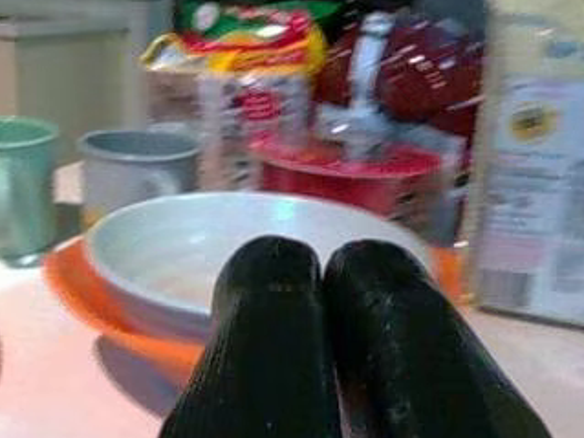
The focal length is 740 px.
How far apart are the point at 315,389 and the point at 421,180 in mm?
406

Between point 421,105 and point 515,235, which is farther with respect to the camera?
point 421,105

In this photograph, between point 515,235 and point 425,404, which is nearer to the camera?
point 425,404

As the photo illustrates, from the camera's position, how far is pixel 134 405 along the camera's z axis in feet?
1.100

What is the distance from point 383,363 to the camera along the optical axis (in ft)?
0.234

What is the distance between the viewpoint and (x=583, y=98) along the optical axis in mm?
404

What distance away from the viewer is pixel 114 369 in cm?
36.2

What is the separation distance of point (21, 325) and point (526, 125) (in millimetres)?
299

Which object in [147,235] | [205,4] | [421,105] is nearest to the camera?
[147,235]

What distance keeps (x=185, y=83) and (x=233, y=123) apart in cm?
5.1

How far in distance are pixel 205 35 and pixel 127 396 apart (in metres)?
0.407

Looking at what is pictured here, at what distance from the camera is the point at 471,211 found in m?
0.449

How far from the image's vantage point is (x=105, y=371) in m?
0.360

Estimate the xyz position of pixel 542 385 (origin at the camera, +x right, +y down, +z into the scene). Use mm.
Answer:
(126, 84, 379)

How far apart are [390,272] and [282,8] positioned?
61.8 cm

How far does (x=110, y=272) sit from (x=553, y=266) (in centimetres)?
25.9

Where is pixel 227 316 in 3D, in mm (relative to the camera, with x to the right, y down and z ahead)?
(-7, 10, 79)

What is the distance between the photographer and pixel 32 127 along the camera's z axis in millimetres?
516

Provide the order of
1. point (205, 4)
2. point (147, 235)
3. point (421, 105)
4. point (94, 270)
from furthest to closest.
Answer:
point (205, 4)
point (421, 105)
point (147, 235)
point (94, 270)

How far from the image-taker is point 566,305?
0.436m

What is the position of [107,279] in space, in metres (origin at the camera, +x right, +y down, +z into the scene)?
(-0.076, 0.025, 0.301)

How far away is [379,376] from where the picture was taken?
0.232ft

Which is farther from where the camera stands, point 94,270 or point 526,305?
point 526,305
